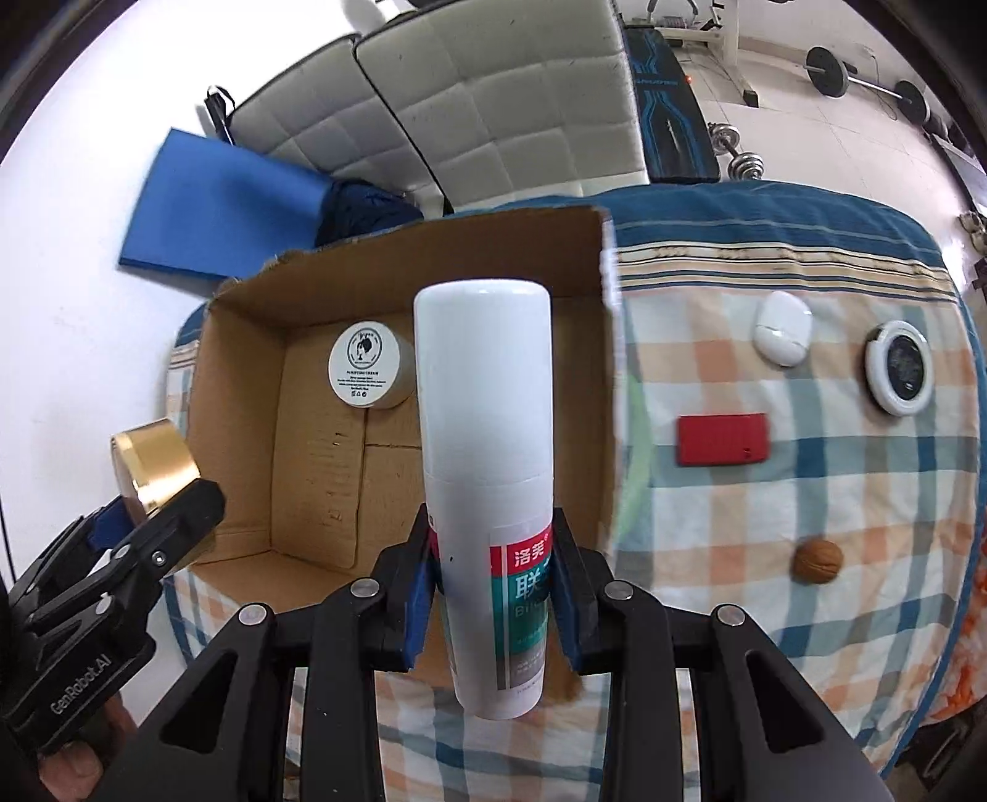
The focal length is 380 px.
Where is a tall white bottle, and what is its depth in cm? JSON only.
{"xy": [485, 432], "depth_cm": 8.3}
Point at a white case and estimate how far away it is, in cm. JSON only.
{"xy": [782, 329], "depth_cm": 22.7}
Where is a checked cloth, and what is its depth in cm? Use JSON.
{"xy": [772, 494], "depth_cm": 22.4}
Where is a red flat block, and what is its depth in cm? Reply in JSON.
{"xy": [722, 440], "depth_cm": 24.0}
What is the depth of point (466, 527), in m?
0.087
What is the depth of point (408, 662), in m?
0.064
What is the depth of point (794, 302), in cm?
22.2
